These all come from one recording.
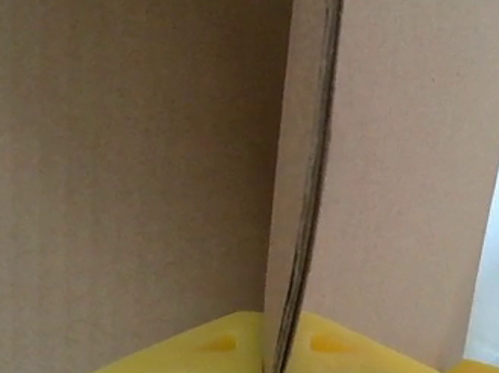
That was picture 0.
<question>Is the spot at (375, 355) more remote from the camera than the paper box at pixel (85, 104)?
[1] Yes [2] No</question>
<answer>2</answer>
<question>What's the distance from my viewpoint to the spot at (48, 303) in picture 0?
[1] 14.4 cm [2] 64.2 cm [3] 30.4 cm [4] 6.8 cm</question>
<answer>1</answer>
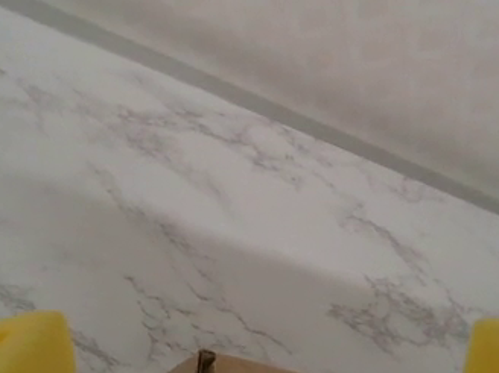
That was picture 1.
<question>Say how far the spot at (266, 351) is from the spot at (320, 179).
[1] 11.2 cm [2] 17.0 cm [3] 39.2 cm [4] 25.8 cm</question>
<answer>2</answer>
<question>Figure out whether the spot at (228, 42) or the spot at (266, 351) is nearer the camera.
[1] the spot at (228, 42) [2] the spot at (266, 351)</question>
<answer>2</answer>
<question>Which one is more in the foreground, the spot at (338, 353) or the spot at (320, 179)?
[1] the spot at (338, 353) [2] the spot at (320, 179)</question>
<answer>1</answer>
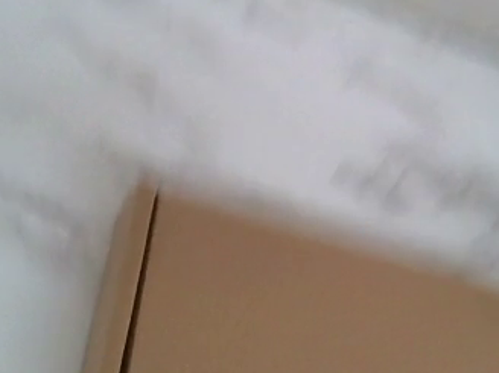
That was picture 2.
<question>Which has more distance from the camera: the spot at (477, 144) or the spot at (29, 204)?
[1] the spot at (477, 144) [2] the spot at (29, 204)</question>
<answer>1</answer>
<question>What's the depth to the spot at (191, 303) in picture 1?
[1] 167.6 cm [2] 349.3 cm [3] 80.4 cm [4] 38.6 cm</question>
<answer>4</answer>
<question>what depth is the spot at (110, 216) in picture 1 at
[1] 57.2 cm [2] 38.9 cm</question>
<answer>2</answer>
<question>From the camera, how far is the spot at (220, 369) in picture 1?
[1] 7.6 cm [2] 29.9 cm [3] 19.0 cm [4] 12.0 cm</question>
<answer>3</answer>
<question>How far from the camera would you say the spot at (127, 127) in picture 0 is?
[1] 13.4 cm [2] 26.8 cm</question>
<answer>1</answer>
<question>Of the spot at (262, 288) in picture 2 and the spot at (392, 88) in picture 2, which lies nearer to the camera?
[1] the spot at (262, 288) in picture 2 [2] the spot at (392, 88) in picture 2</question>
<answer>1</answer>
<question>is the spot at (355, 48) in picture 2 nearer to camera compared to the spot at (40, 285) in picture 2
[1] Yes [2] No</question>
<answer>2</answer>
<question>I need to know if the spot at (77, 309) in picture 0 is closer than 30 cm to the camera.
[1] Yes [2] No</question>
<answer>1</answer>
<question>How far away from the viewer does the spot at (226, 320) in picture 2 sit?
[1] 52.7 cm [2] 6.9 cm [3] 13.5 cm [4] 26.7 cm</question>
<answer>4</answer>
